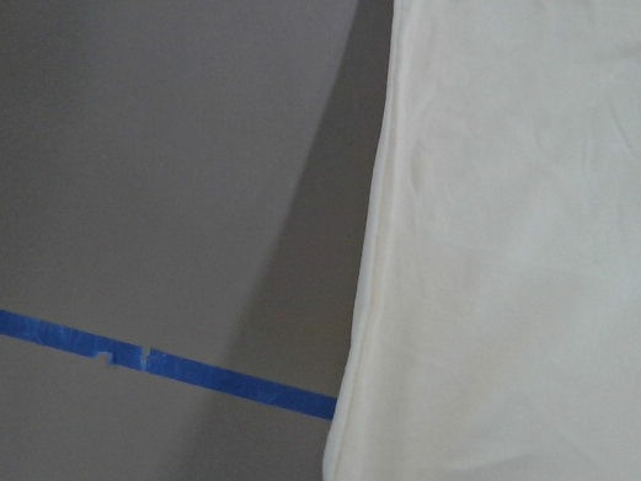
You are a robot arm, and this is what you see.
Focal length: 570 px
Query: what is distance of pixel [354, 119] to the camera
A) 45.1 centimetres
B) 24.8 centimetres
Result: B
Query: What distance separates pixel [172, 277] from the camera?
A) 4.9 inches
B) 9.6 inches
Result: B
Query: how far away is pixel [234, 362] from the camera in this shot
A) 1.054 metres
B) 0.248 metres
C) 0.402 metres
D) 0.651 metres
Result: B
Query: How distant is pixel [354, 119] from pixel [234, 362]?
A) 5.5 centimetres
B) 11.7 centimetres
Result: B
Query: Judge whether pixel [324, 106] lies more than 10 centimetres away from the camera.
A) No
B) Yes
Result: B
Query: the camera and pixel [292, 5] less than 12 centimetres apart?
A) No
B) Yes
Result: A
